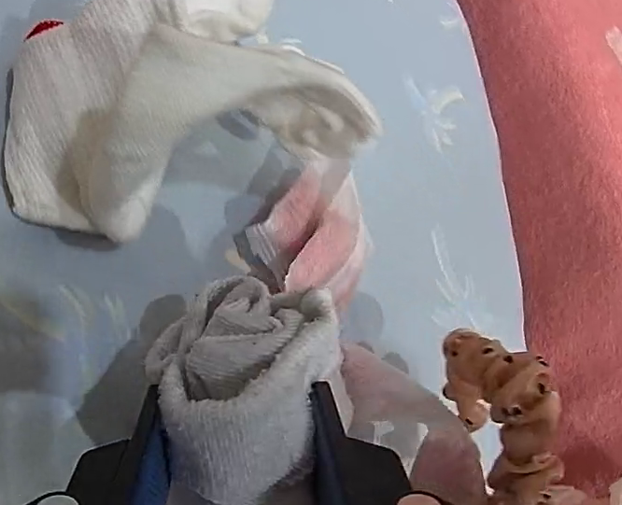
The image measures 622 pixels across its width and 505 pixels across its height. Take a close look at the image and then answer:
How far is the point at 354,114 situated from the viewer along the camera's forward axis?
13.1cm

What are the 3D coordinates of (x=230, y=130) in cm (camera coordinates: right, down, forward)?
(-2.6, -4.1, 18.8)

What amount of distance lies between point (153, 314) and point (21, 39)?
0.090 m

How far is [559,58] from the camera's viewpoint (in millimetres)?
350

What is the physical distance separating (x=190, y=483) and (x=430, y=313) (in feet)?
0.483

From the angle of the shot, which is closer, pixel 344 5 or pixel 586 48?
pixel 344 5

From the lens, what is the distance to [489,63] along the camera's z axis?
0.380 metres

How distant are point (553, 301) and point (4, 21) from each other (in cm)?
38.3

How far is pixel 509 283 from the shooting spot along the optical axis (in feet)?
0.922

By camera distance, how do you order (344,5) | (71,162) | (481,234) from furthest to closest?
(481,234)
(344,5)
(71,162)

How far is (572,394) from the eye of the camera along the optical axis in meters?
0.406

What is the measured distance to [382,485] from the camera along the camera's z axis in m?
0.089

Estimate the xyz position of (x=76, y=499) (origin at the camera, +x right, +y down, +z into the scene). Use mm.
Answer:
(-34, 37, 74)

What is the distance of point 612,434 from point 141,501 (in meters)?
0.425

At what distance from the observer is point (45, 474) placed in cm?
12.3

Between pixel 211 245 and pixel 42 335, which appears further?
pixel 211 245

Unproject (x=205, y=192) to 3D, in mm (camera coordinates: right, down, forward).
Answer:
(-32, -19, 175)

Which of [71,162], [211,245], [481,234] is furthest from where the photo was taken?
[481,234]

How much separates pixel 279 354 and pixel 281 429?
1.4 cm

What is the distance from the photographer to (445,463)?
14.2 cm

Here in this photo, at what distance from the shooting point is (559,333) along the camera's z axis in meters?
0.399

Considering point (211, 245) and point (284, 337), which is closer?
point (284, 337)

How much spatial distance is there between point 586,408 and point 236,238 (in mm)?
350
